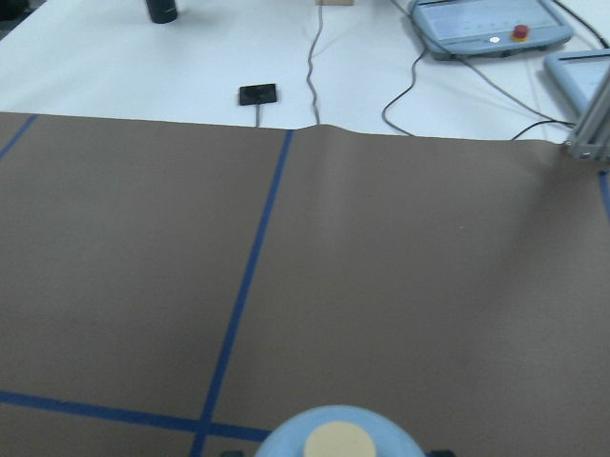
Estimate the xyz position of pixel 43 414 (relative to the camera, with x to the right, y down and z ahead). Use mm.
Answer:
(-214, 151, 360)

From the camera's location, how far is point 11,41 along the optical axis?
84.6cm

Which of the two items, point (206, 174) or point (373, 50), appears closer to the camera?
point (206, 174)

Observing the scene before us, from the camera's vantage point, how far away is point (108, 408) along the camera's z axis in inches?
14.36

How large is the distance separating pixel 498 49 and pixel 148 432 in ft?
2.654

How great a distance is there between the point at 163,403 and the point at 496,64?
790 millimetres

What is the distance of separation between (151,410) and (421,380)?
232 millimetres

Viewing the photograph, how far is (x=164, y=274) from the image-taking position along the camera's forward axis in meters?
0.456

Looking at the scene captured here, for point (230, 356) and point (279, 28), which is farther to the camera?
point (279, 28)

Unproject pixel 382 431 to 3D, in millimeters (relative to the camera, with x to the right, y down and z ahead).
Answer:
(28, 73, 161)

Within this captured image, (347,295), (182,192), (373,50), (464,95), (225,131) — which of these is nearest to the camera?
(347,295)

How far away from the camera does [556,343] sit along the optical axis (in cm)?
42.1

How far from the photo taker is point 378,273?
0.467 meters

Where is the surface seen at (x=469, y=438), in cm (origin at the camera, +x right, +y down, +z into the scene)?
(13.4, 16.9, 35.9)

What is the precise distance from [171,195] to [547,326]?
433mm

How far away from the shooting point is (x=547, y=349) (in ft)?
1.363

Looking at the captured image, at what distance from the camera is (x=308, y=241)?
1.615ft

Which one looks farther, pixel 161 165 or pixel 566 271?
pixel 161 165

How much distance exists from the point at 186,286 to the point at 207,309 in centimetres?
3.7

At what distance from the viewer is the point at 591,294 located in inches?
18.07

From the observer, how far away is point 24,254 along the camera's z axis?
0.467 meters

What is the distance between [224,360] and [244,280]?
88 millimetres

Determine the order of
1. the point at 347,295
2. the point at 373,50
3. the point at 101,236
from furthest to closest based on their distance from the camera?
the point at 373,50, the point at 101,236, the point at 347,295
